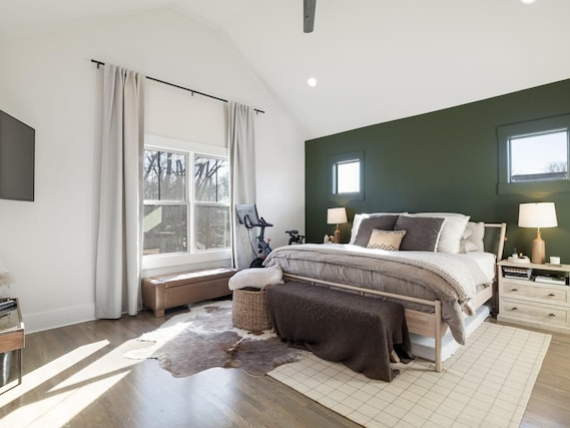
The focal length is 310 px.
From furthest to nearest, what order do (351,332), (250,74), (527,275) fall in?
(250,74) > (527,275) > (351,332)

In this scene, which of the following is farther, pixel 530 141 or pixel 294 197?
pixel 294 197

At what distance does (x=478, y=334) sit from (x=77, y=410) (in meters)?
3.30

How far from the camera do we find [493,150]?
12.5 ft

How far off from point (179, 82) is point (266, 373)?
3818mm

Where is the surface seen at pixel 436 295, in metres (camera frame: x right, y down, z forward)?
(1.12, 0.60, 2.26)

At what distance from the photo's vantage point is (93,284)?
138 inches

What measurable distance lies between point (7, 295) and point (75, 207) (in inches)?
39.1

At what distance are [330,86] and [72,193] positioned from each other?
12.2 feet

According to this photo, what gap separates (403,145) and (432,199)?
96cm

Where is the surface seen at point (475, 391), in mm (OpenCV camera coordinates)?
(1253, 1166, 1990)

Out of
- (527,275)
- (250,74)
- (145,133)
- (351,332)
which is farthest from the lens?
(250,74)

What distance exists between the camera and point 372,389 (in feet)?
6.66

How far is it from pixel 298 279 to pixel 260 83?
363cm

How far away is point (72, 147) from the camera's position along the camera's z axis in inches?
133

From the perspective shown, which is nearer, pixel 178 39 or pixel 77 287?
pixel 77 287

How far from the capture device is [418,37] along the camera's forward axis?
358 cm

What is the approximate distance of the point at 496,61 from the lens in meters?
3.43

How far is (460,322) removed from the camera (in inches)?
86.3

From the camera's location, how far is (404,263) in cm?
249

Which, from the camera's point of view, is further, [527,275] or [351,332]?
[527,275]

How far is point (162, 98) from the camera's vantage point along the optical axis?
4.12 m

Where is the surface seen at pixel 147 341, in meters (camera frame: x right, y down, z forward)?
(-1.26, 1.17, 2.88)
